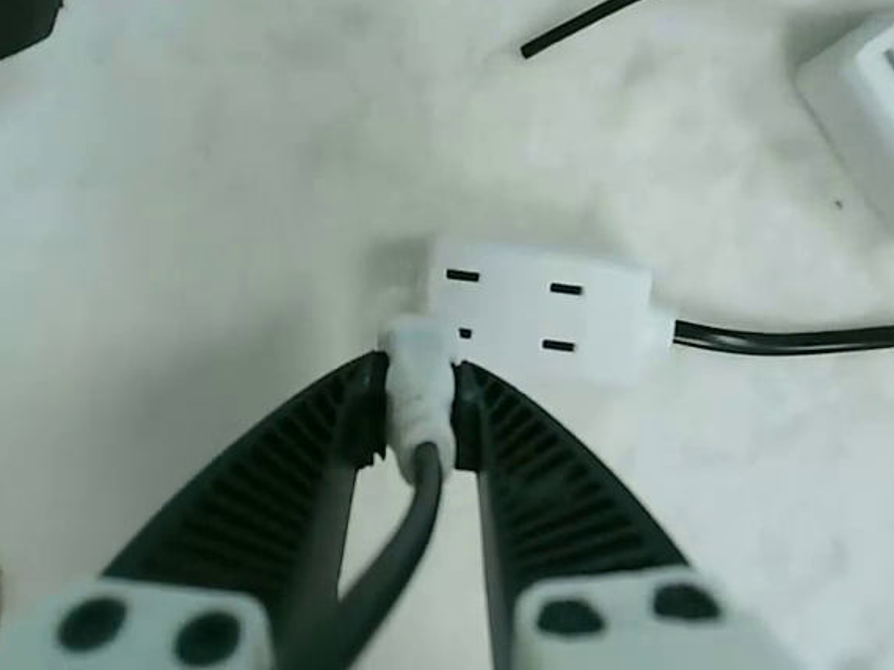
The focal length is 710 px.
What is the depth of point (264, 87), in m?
0.17
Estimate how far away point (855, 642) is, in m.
0.17
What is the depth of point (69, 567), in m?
0.17
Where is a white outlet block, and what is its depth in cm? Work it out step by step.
Pixel: (538, 311)
Edges: (424, 307), (674, 330)
Size in the image = sqrt((674 - 424)^2 + (330 - 307)^2) = 251 px
Physical size: about 5.8 cm
Depth = focal length * physical size / size in the image = 710 * 5.8 / 251 = 16.4 cm
